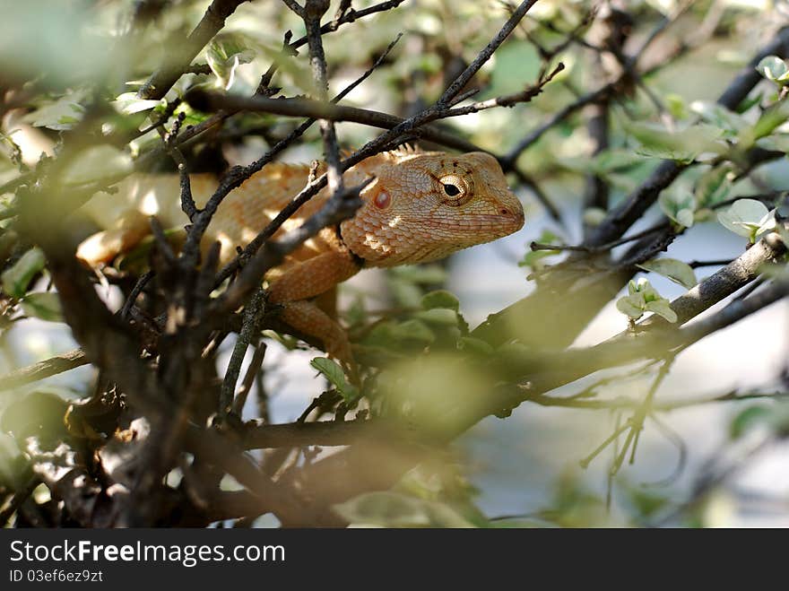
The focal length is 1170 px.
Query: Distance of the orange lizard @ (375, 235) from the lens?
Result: 0.206 m
